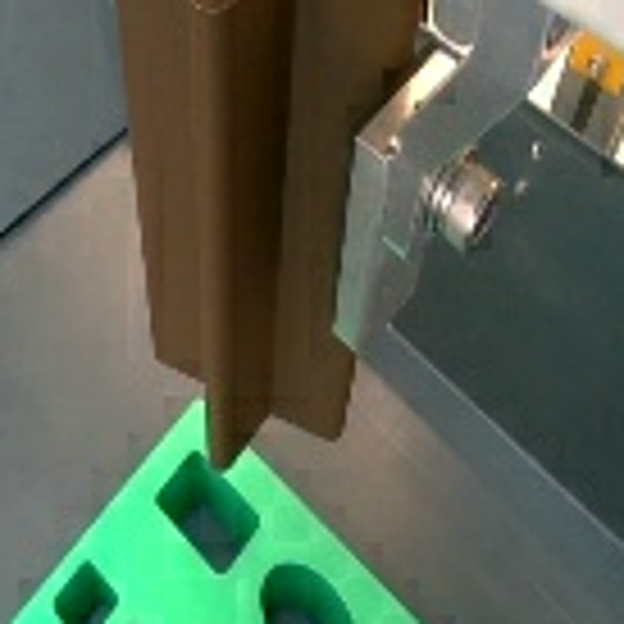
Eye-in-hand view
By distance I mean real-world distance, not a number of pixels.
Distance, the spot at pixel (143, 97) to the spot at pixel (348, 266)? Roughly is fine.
2 inches
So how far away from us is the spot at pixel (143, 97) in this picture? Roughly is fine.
5 inches
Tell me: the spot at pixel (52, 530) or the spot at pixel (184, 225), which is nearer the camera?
The spot at pixel (184, 225)
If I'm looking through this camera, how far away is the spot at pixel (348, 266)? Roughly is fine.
5 inches
